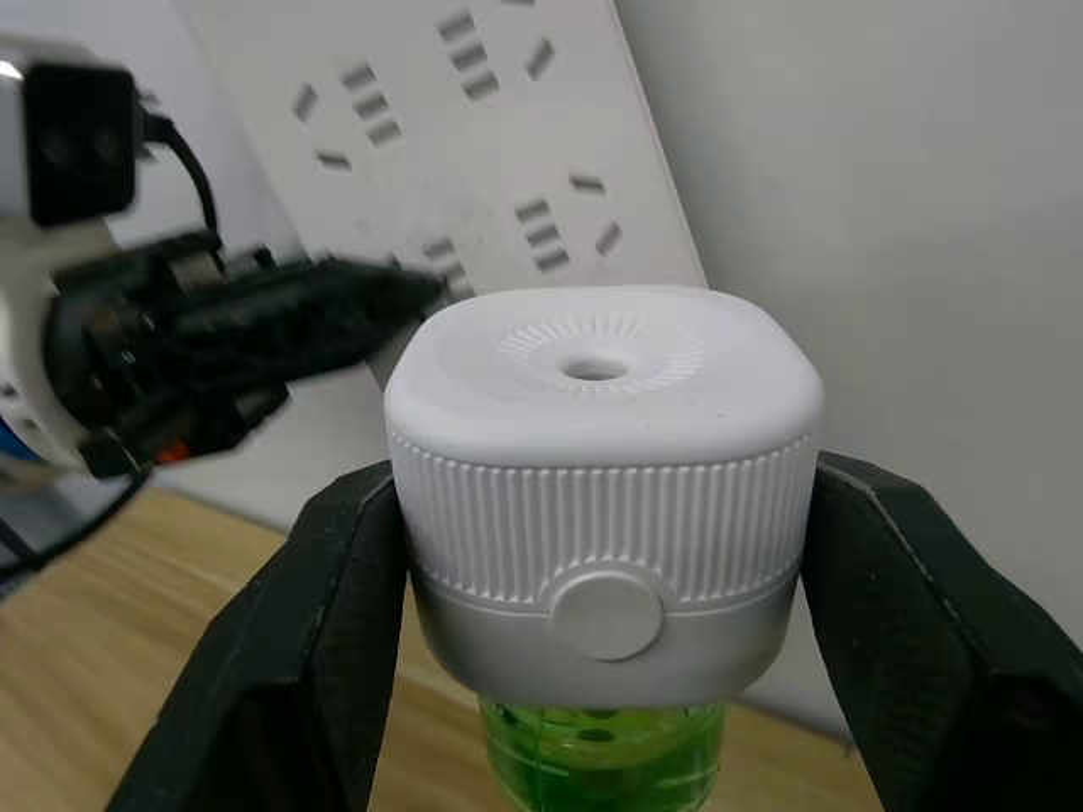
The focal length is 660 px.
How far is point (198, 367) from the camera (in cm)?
17.2
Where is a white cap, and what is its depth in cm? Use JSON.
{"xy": [603, 447], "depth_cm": 7.0}
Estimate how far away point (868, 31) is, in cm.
14.4
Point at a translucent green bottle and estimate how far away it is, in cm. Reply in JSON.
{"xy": [559, 760], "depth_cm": 9.2}
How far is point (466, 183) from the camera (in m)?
0.181
